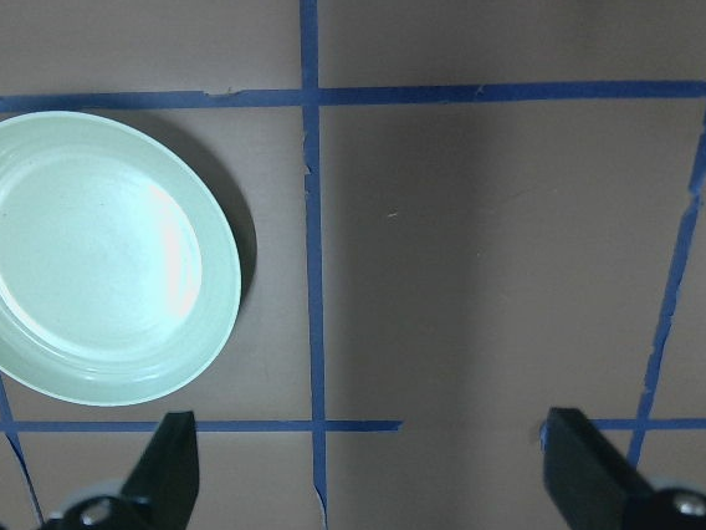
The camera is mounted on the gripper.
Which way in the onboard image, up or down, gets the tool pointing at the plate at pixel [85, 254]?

Up in the wrist-cam view.

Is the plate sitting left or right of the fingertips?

Left, that's it.

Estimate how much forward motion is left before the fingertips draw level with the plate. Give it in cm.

22.5 centimetres along the approach axis.

